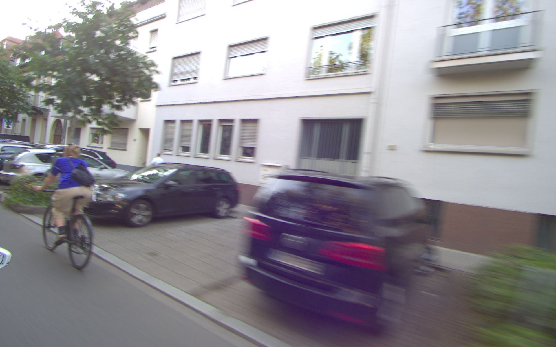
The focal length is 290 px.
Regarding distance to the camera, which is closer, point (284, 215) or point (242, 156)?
point (284, 215)

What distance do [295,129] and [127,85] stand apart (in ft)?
18.2

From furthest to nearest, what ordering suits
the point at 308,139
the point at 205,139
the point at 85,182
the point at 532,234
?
the point at 205,139 → the point at 308,139 → the point at 532,234 → the point at 85,182

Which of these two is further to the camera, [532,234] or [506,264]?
[532,234]

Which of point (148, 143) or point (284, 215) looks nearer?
point (284, 215)

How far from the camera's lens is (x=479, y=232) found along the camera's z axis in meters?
7.21

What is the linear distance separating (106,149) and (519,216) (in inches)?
814

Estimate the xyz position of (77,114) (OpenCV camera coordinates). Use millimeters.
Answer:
(-6543, -2071, 9268)

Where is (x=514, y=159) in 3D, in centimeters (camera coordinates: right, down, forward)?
(573, -51, 696)

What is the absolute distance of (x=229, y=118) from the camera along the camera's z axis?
41.0 feet

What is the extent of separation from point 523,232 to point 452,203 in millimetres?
1555

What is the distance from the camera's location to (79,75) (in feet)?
27.4

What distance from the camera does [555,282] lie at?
11.1 ft

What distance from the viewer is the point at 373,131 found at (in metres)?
8.94

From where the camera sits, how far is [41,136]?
2503 cm

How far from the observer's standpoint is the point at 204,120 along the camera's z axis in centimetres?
1337

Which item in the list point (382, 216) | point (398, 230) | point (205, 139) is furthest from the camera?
point (205, 139)

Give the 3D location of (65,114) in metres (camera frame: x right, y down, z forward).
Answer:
(-5.77, -1.73, 7.72)

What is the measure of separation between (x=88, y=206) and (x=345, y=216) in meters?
3.54

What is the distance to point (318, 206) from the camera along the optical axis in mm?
3448

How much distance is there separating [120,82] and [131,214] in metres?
3.90

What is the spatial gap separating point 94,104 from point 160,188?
4.64 meters

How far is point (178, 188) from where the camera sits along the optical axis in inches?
283
